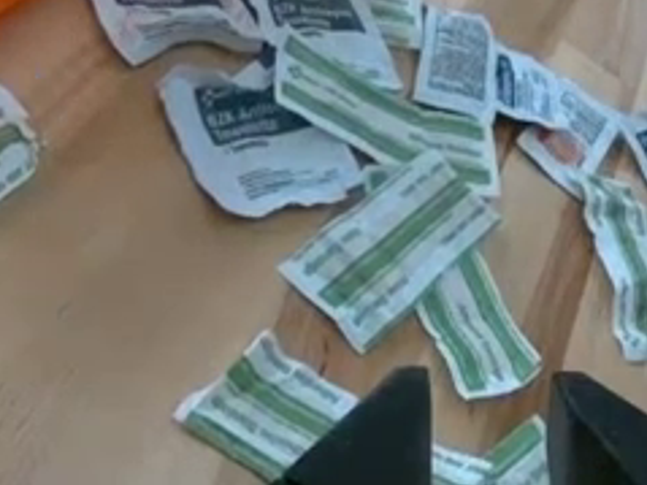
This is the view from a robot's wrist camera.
camera to the point at 512,71 distance pls
(A) 77.2 cm
(B) 35.2 cm
=> B
What's the camera depth reading for the point at 52,134?
(A) 12.6 cm
(B) 93.9 cm
(C) 48.1 cm
(D) 24.6 cm
=> D
camera to the point at 393,302 distance pls
(A) 15.0 cm
(B) 25.8 cm
=> B
which is deeper the point at 136,302 or the point at 491,261
(A) the point at 491,261
(B) the point at 136,302
=> A
distance the point at 52,134 and the point at 193,166
(A) 3.8 cm
(B) 1.0 cm
(C) 2.0 cm
=> A
Based on this photo, what's the distance between the point at 136,302 and the point at 491,261?
(A) 24.0 cm
(B) 17.0 cm
(C) 8.5 cm
(D) 12.0 cm
=> D
I want to know how far the point at 193,166 is from the camera.
(A) 14.4 cm
(B) 82.3 cm
(C) 25.8 cm
(D) 46.0 cm
=> C
